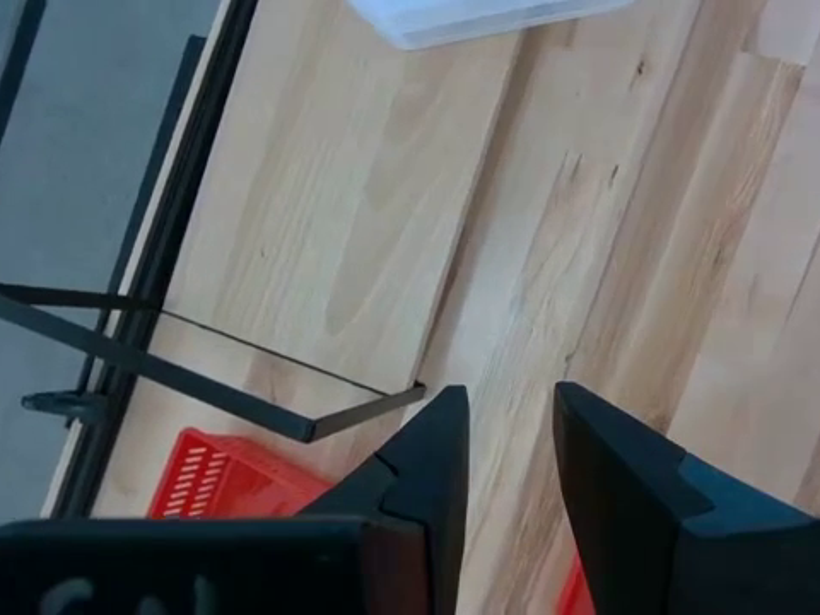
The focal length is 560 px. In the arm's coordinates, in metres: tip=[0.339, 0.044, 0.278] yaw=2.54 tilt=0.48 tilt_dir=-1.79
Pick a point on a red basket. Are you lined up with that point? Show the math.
Red basket: at (222, 479)
Where the gripper would land: (552, 379)
Error right in the picture: about -0.252 m
Error up in the picture: about -0.077 m
Picture right, in the arm's axes = (cos(yaw), sin(yaw)) = (cos(2.54), sin(2.54)) = (-0.824, 0.566)
Picture up, in the arm's axes = (-sin(yaw), cos(yaw)) = (-0.566, -0.824)
Move = error right * picture right + error up * picture up = -0.252 * (-0.824, 0.566) + (-0.077) * (-0.566, -0.824) = (0.251, -0.079) m
Target = tip + move = (0.339, 0.044) + (0.251, -0.079) = (0.590, -0.035) m
Distance to move = sqrt(0.251^2 + (-0.079)^2) = 0.263 m
Lined up (within 0.02 m)? 0.263 >= 0.02, so no
